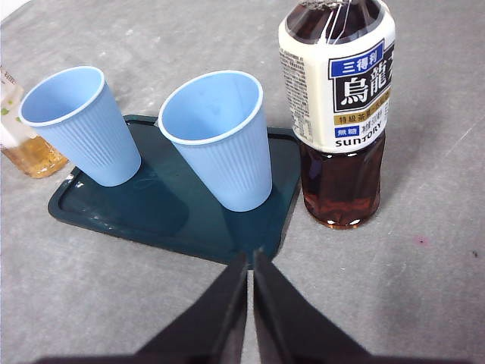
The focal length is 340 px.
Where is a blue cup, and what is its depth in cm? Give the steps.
Location: (98, 145)
Endpoints: (64, 154), (112, 95)
Size in pixels = √((112 - 64)² + (154 - 95)²) = 76 px
Physical size ≈ 7.3 cm
Depth = focal length × physical size / size in pixels = 340 × 7.3 / 76 = 32.7 cm
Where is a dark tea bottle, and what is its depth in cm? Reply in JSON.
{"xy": [337, 42], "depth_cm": 16.7}
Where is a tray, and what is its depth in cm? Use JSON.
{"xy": [164, 208], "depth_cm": 34.2}
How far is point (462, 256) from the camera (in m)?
0.259
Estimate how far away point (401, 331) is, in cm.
23.8
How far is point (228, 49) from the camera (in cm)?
50.4
